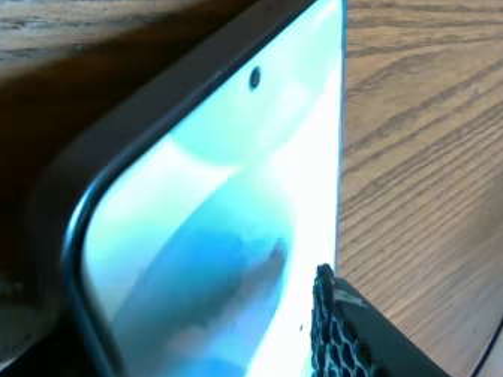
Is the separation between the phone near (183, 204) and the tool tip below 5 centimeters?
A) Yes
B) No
A) Yes
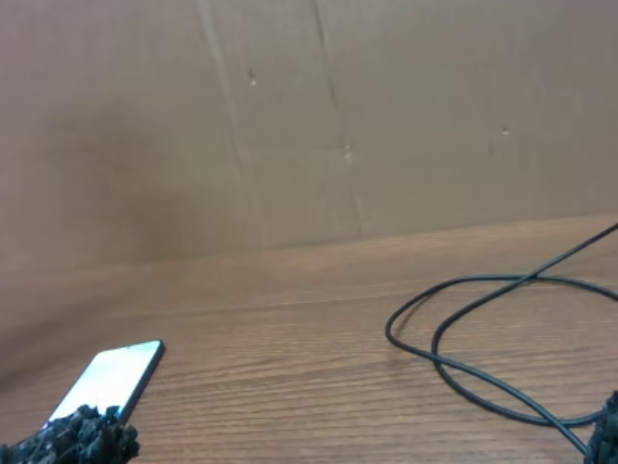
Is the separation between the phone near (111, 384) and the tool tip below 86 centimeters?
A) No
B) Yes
B) Yes
